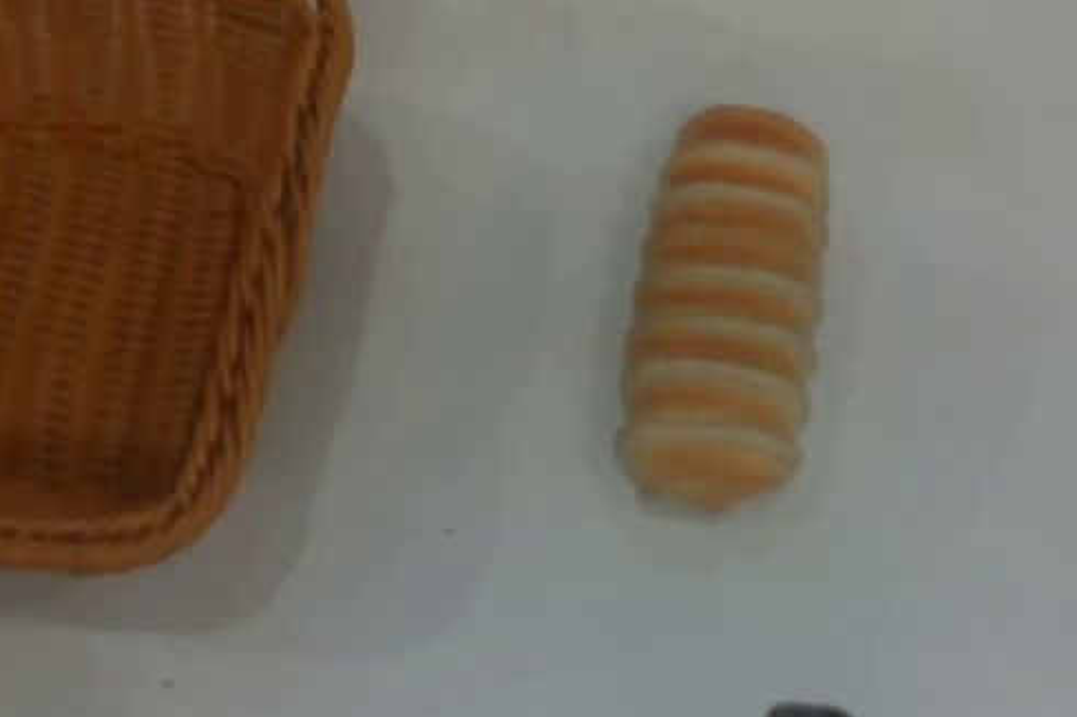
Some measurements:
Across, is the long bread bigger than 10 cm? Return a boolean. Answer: false
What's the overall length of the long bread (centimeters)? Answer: 14.0 cm
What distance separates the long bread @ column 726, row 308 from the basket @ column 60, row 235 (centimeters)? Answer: 23.3 cm
